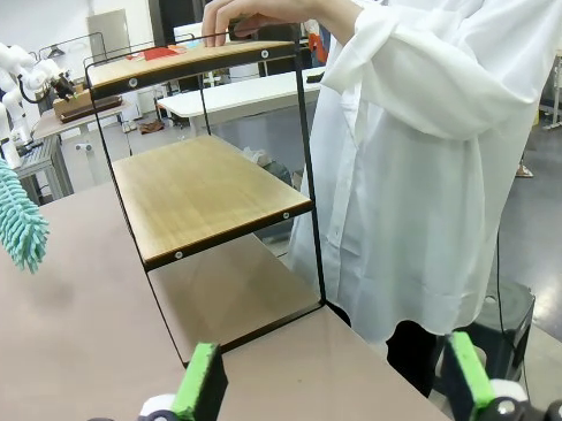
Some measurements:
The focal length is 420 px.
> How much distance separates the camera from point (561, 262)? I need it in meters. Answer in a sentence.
In camera coordinates, point (561, 262) has a depth of 1.747 m.
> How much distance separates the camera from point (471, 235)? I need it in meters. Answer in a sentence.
In camera coordinates, point (471, 235) has a depth of 0.474 m.
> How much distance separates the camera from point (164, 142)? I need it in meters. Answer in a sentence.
In camera coordinates, point (164, 142) has a depth of 4.590 m.
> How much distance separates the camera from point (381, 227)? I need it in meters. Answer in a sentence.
In camera coordinates, point (381, 227) has a depth of 0.524 m.
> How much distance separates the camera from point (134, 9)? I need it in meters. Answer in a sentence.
In camera coordinates, point (134, 9) has a depth of 5.243 m.
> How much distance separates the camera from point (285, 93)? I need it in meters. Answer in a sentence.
In camera coordinates, point (285, 93) has a depth of 1.950 m.
